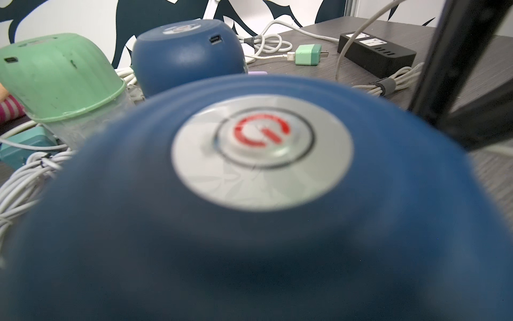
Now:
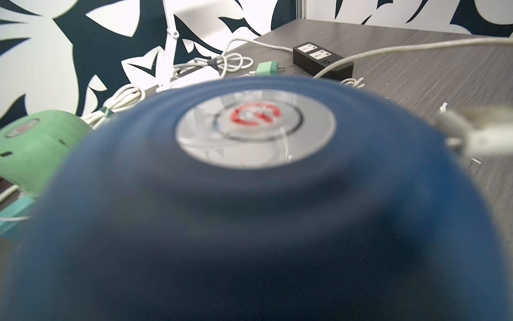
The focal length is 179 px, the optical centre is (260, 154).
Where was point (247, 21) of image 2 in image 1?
[291, 10]
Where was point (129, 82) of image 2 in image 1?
hidden
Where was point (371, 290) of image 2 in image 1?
moved
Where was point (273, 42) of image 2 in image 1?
[317, 33]
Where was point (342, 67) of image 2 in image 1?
[402, 55]
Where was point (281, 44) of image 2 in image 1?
[326, 35]
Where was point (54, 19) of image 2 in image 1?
out of view
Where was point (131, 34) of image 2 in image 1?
[174, 1]
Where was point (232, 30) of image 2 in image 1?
[275, 17]
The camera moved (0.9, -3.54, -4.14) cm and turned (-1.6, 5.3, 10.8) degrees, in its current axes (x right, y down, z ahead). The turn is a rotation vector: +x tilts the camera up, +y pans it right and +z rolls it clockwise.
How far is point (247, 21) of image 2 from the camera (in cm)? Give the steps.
Same point in image 1: (291, 10)
Lens distortion: small, but non-square pixels can throw off triangulation
Depth by eye ≈ 62.4 cm
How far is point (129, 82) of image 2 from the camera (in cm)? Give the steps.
Same point in image 1: hidden, so can't triangulate
Depth by eye ≈ 49.2 cm
